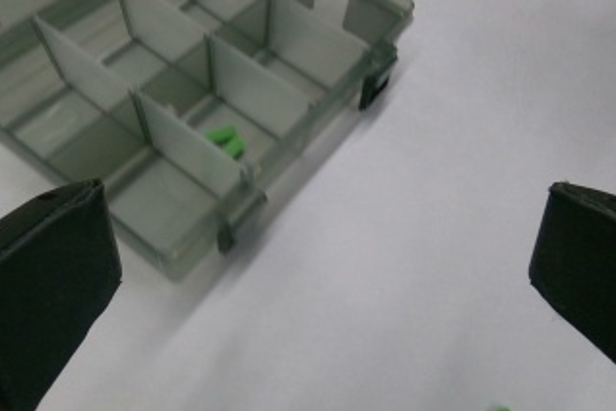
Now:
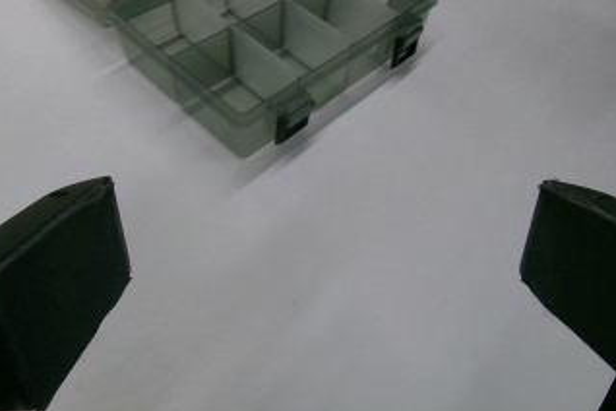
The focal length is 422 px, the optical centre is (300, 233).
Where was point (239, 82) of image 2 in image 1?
[159, 154]
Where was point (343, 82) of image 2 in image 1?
[302, 146]
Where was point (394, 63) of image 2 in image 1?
[363, 102]
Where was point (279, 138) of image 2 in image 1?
[224, 248]
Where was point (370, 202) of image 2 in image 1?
[354, 320]
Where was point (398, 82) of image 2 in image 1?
[370, 126]
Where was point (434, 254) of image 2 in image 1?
[442, 386]
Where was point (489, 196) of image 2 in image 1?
[496, 285]
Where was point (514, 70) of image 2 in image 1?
[505, 94]
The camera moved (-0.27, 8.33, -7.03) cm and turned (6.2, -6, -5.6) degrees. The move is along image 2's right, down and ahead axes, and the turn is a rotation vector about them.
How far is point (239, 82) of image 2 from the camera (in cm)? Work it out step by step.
Match in image 1: (159, 154)
Lens distortion: small
Without the rotation = (159, 154) rotated by (-6.2, 6, 5.6) degrees = (214, 191)
Disparity in y = 191 - 82 = 109 px
Pixels from centre = 191 - 233 = -42 px
Depth = (focal length * move down - pixels from centre * move ahead) / disparity = (422 * 8.33 - (-42) * (-7.03)) / 109 = (3515.26 - 295.26) / 109 = 3220 / 109 = 29.5 cm
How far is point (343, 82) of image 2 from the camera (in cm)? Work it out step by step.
Match in image 1: (302, 146)
Lens distortion: small
Without the rotation = (302, 146) rotated by (-6.2, 6, 5.6) degrees = (352, 195)
Disparity in y = 195 - 82 = 113 px
Pixels from centre = 195 - 233 = -38 px
Depth = (focal length * move down - pixels from centre * move ahead) / disparity = (422 * 8.33 - (-38) * (-7.03)) / 113 = (3515.26 - 267.14) / 113 = 3248.12 / 113 = 28.7 cm
